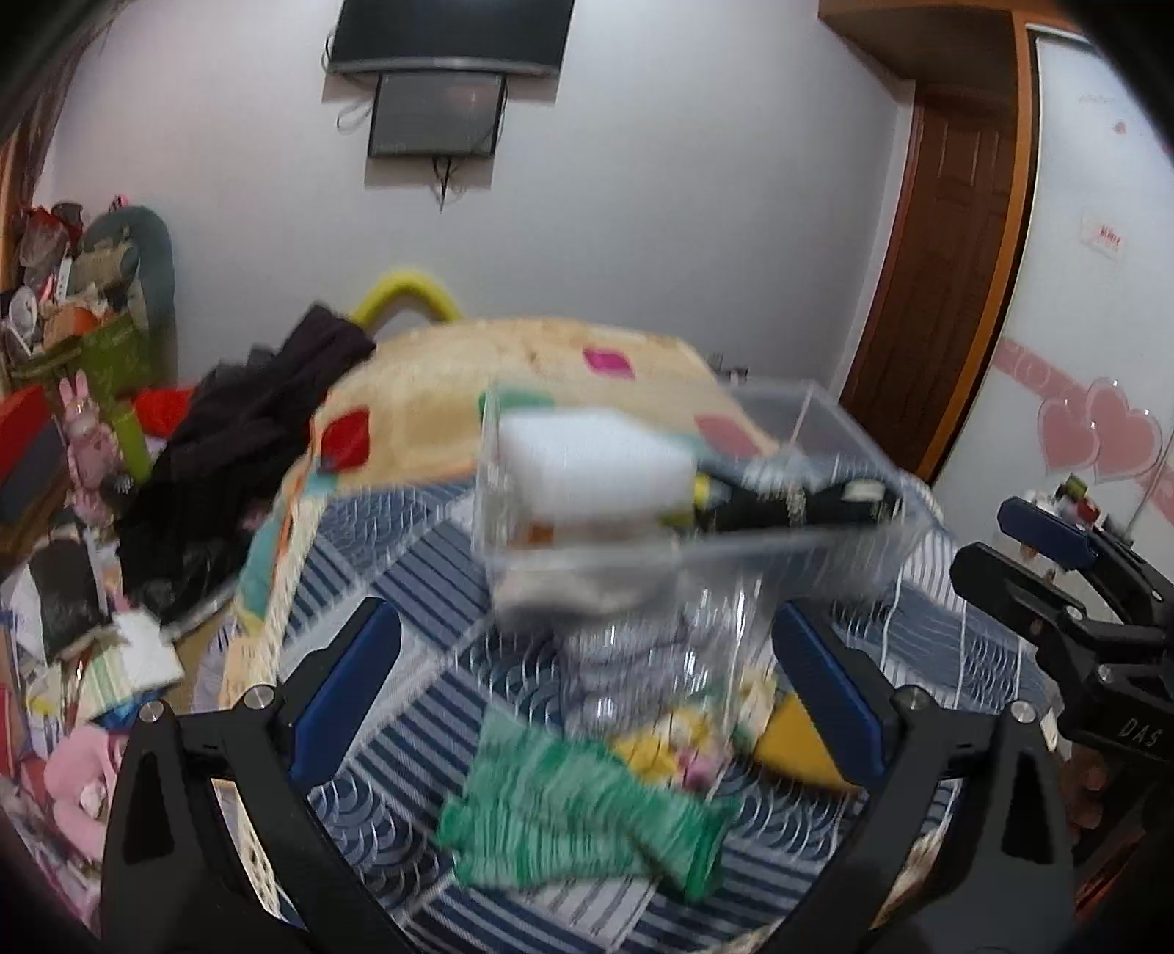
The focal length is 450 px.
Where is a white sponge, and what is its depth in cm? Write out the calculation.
Location: (585, 465)
Opposite edges: (504, 467), (696, 465)
Span in pixels = sqrt((696 - 504)^2 + (467 - 465)^2) = 192 px
Physical span: about 9.0 cm
Depth = focal length * physical span / span in pixels = 450 * 9.0 / 192 = 21.1 cm
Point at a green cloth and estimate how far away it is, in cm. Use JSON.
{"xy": [548, 809], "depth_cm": 14.0}
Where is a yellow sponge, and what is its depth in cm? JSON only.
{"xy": [792, 750], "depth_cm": 15.9}
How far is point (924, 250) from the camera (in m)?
1.471
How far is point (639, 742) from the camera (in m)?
0.169
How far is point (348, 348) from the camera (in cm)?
68.5
